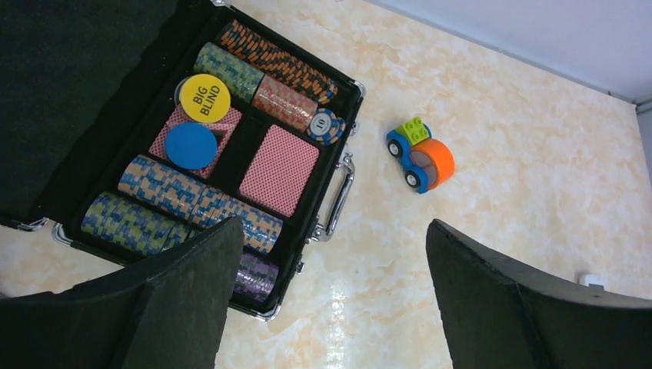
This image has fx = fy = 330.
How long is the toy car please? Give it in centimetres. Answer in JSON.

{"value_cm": 9.0}

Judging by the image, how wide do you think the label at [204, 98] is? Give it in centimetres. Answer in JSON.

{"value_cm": 4.9}

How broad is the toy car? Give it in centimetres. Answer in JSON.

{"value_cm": 6.1}

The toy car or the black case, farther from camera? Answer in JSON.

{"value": "toy car"}

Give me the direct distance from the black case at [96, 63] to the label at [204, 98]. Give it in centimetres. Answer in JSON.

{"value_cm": 9.6}

